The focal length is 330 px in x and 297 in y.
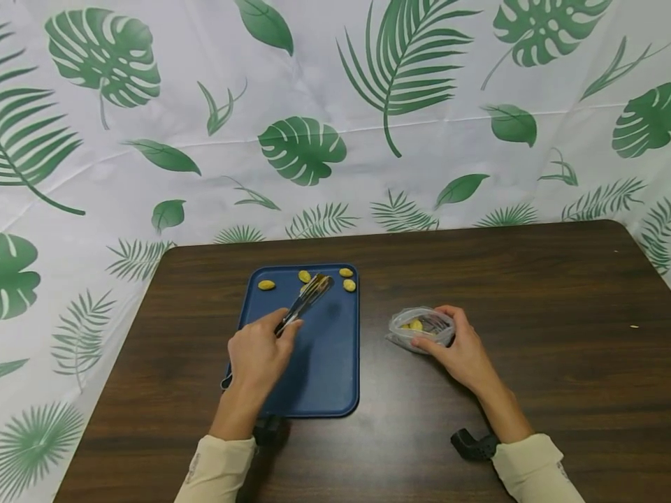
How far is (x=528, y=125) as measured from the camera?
0.53m

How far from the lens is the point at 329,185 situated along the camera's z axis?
651mm

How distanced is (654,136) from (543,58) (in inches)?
11.25

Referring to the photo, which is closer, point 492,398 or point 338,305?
point 492,398

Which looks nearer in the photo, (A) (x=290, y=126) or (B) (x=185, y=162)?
(A) (x=290, y=126)

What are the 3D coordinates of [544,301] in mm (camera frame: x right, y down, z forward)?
(386, 102, 589)

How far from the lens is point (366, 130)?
55.2cm

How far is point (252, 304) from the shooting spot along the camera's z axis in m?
0.66

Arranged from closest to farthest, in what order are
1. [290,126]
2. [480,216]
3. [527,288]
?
1. [290,126]
2. [527,288]
3. [480,216]

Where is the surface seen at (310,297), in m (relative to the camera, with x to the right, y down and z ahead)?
(-0.038, 0.080, 0.533)

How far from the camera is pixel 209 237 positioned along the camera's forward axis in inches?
30.46

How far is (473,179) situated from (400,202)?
14.8 centimetres

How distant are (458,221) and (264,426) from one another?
0.56 meters

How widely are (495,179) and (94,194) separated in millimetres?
723

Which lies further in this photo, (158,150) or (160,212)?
(160,212)

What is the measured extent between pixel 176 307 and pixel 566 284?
751 millimetres

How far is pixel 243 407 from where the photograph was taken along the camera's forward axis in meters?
0.41

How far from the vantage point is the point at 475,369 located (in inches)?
18.42

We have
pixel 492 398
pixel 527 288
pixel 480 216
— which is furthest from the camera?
pixel 480 216

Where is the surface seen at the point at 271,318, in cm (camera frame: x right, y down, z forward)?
(-8.8, 10.3, 47.1)

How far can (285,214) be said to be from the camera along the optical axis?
713 mm

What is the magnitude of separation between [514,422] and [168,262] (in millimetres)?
749

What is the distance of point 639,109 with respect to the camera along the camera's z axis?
50.9 cm
